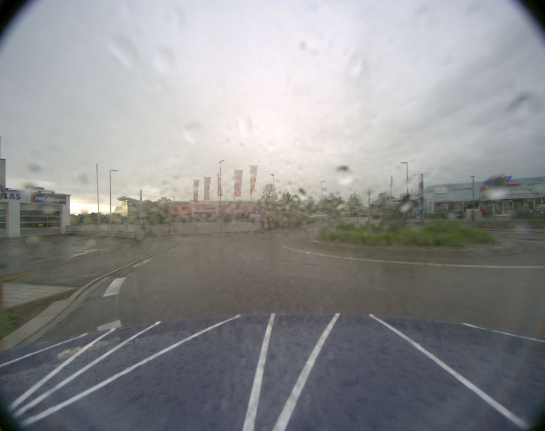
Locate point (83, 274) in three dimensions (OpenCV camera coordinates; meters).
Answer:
(-6.25, 1.85, 6.29)

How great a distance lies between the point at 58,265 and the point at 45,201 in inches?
859

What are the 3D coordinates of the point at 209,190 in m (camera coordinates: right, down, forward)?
(-12.08, -5.12, 35.98)

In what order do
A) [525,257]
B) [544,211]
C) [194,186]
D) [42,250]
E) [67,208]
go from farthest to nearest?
[194,186], [67,208], [544,211], [42,250], [525,257]

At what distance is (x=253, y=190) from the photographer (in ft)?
96.4

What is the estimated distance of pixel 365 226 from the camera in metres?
14.5

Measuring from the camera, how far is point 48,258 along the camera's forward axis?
925cm

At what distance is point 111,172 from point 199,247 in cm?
1725

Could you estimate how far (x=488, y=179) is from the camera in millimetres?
32073

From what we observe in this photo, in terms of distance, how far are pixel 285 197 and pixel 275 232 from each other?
37.4m

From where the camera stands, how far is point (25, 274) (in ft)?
20.9

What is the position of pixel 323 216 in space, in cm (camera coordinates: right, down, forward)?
(1266, -38, 4837)

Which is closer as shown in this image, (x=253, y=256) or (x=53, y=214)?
(x=253, y=256)

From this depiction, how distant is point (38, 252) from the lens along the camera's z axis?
10726 millimetres

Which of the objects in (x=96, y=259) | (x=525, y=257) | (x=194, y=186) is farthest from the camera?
(x=194, y=186)

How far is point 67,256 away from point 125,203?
7378 centimetres

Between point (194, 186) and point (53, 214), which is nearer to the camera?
point (53, 214)

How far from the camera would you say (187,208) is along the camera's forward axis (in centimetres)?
7668

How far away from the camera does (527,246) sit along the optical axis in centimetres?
840

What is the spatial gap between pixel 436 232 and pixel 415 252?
113 inches

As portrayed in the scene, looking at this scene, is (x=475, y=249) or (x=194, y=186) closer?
(x=475, y=249)

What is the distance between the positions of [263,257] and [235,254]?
6.28 ft

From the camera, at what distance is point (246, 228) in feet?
96.9
